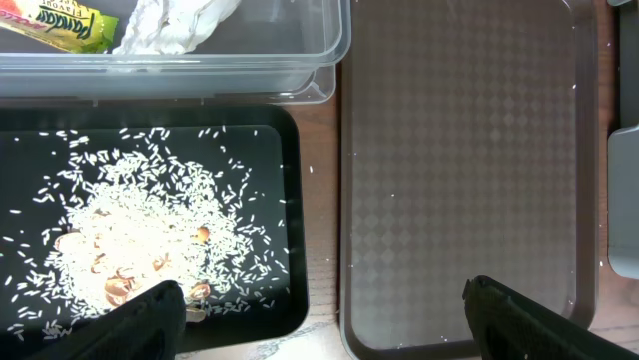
measured fingertip distance to the snack wrapper near column 61, row 23 - 29 centimetres
jaw tip to the black tray near column 267, row 151 distance - 21 centimetres
